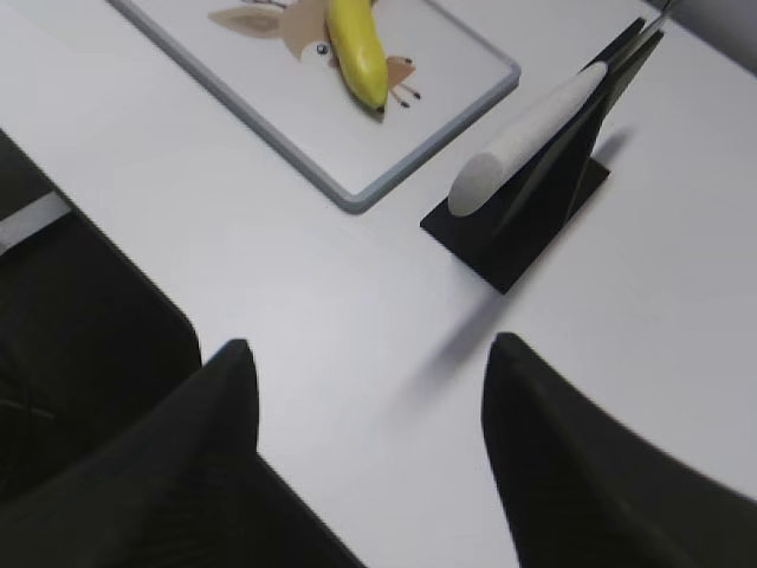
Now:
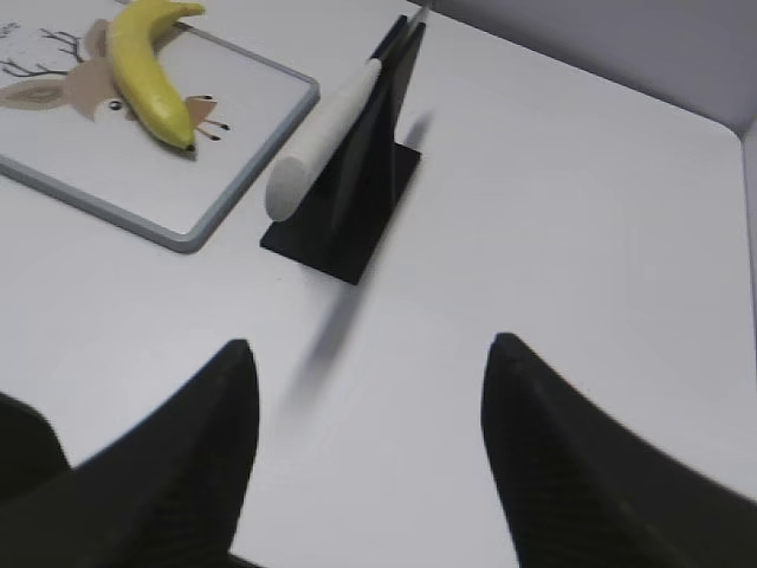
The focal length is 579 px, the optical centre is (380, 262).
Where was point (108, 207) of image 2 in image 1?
[291, 148]
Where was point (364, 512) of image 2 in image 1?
[451, 526]
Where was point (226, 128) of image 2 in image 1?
[417, 97]
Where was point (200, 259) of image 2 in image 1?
[361, 224]
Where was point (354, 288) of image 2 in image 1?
[501, 296]
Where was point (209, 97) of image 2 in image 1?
[410, 61]
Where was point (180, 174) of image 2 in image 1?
[365, 133]
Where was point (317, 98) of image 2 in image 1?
[515, 85]
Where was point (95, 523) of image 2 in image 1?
on the gripper
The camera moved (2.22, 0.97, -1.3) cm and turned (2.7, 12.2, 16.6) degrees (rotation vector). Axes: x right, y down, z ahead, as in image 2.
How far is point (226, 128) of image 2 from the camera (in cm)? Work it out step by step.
Same point in image 1: (417, 97)
Lens distortion: small
Corrected for the turn = (417, 97) rotated by (-2.7, -12.2, -16.6) degrees = (250, 137)
Shift in x = 250 - 226 = 24 px
Pixels from centre = 250 - 380 = -130 px
Depth = (focal length * move right - pixels from centre * move ahead) / shift = (579 * 2.22 - (-130) * (-1.3)) / 24 = (1285.38 - 169) / 24 = 1116.38 / 24 = 46.5 cm
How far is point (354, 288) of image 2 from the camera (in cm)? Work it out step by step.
Same point in image 1: (501, 296)
Lens distortion: small
Corrected for the turn = (501, 296) rotated by (-2.7, -12.2, -16.6) degrees = (386, 304)
Shift in x = 386 - 354 = 32 px
Pixels from centre = 386 - 380 = 6 px
Depth = (focal length * move right - pixels from centre * move ahead) / shift = (579 * 2.22 - 6 * (-1.3)) / 32 = (1285.38 - (-7.8)) / 32 = 1293.18 / 32 = 40.4 cm
